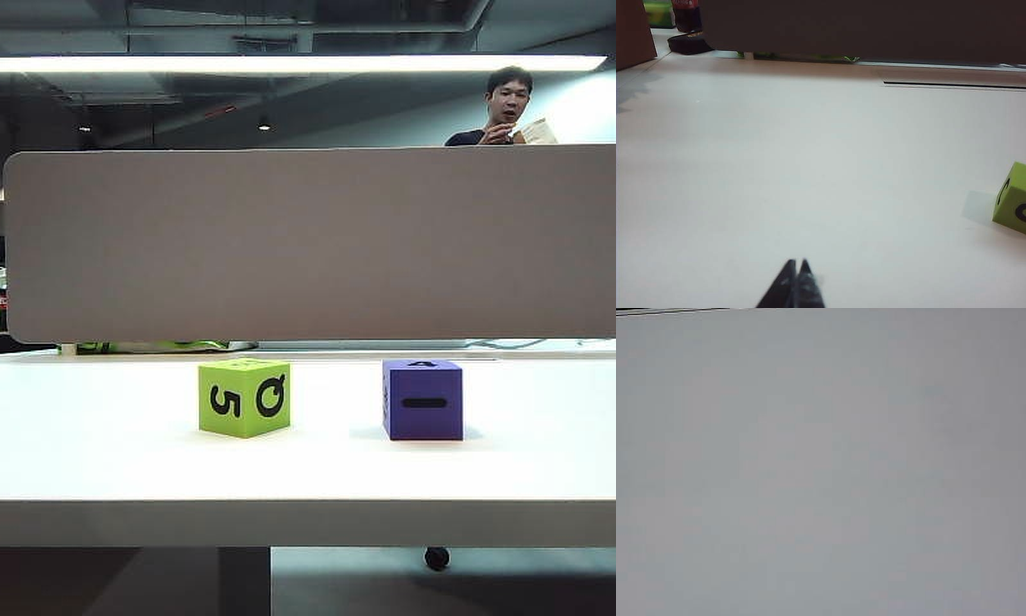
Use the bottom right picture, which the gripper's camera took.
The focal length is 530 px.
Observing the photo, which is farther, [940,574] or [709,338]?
[709,338]

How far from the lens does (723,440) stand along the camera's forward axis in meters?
0.387

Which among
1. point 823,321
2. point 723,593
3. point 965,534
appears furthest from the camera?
point 823,321

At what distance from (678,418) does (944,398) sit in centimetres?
21.1

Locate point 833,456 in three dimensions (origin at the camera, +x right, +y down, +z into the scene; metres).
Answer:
(0.009, -0.004, 0.363)

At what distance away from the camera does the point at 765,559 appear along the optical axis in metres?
0.290

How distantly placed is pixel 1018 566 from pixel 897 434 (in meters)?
0.134

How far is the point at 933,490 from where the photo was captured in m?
0.330

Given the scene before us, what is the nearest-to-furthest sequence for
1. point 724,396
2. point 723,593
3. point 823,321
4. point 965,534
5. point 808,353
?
point 723,593 → point 965,534 → point 724,396 → point 808,353 → point 823,321

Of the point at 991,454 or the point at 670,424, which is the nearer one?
the point at 991,454

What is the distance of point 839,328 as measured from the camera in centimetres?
54.5

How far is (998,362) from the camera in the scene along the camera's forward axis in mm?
461

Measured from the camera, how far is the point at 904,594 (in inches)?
10.51

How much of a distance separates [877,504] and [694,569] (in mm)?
114

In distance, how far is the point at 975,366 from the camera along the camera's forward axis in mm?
458

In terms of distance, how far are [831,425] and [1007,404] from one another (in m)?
0.133

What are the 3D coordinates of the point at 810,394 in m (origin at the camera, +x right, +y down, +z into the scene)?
(-0.009, -0.056, 0.435)

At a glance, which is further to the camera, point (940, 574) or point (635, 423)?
point (635, 423)

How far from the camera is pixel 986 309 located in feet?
1.829

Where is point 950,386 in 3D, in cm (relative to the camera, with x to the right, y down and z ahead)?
(10.4, -6.1, 43.2)

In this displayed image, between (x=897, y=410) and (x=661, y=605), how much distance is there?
0.226 metres

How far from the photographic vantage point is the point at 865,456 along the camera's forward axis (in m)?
0.361

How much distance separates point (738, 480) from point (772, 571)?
0.084 m
